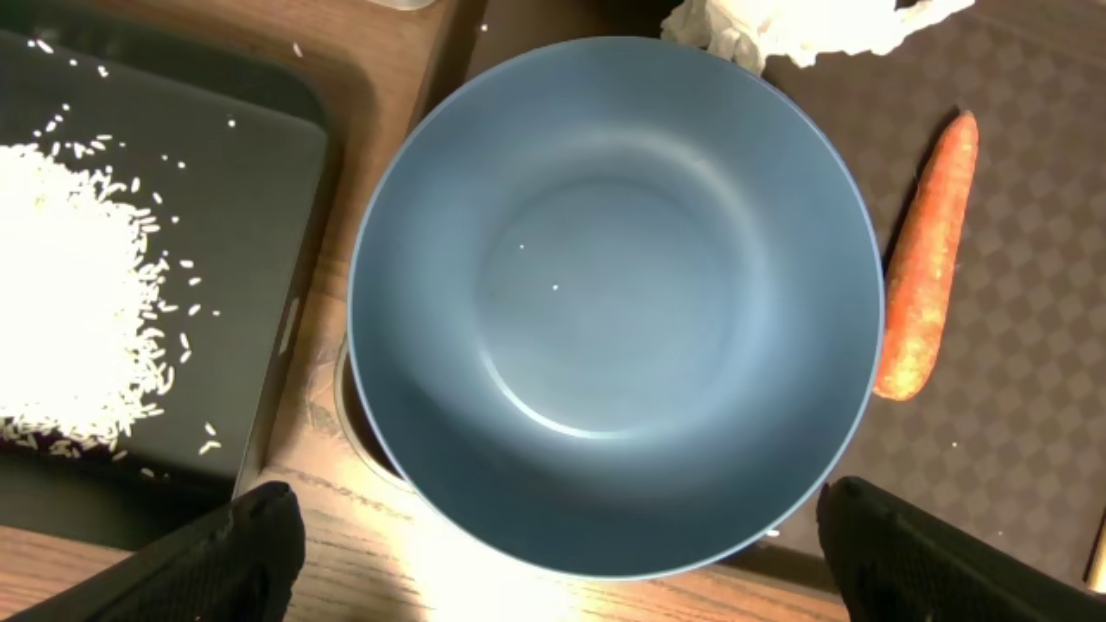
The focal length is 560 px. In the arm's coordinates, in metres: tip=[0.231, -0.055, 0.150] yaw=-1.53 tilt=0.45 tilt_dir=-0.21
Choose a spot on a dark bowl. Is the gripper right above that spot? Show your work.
Dark bowl: at (616, 282)
Going straight down, the gripper lands at: (514, 379)
Error right in the picture ≈ 0.045 m
Error up in the picture ≈ 0.043 m
Picture right, in the arm's axes = (cos(yaw), sin(yaw)) = (cos(-1.53), sin(-1.53)) = (0.041, -0.999)
Picture up, in the arm's axes = (-sin(yaw), cos(yaw)) = (0.999, 0.041)
Move = error right · picture right + error up · picture up = 0.045 · (0.041, -0.999) + 0.043 · (0.999, 0.041) = (0.045, -0.043) m
Target = tip + move = (0.231, -0.055) + (0.045, -0.043) = (0.276, -0.098) m
Length of the move = √(0.045² + (-0.043)²) = 0.062 m
Lined up (within 0.02 m)? 0.062 ≥ 0.02, so no
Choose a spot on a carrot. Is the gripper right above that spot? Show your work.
Carrot: at (923, 261)
Going straight down, the gripper lands at: (514, 379)
Error right in the picture ≈ 0.177 m
Error up in the picture ≈ 0.053 m
Picture right, in the arm's axes = (cos(yaw), sin(yaw)) = (cos(-1.53), sin(-1.53)) = (0.041, -0.999)
Picture up, in the arm's axes = (-sin(yaw), cos(yaw)) = (0.999, 0.041)
Move = error right · picture right + error up · picture up = 0.177 · (0.041, -0.999) + 0.053 · (0.999, 0.041) = (0.060, -0.175) m
Target = tip + move = (0.231, -0.055) + (0.060, -0.175) = (0.291, -0.230) m
Length of the move = √(0.060² + (-0.175)²) = 0.185 m
Lined up (within 0.02 m)? 0.185 ≥ 0.02, so no
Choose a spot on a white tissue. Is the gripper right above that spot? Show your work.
White tissue: at (747, 31)
Going straight down, the gripper lands at: (514, 379)
Error right in the picture ≈ 0.095 m
Error up in the picture ≈ 0.148 m
Picture right, in the arm's axes = (cos(yaw), sin(yaw)) = (cos(-1.53), sin(-1.53)) = (0.041, -0.999)
Picture up, in the arm's axes = (-sin(yaw), cos(yaw)) = (0.999, 0.041)
Move = error right · picture right + error up · picture up = 0.095 · (0.041, -0.999) + 0.148 · (0.999, 0.041) = (0.152, -0.089) m
Target = tip + move = (0.231, -0.055) + (0.152, -0.089) = (0.383, -0.144) m
Length of the move = √(0.152² + (-0.089)²) = 0.176 m
Lined up (within 0.02 m)? 0.176 ≥ 0.02, so no
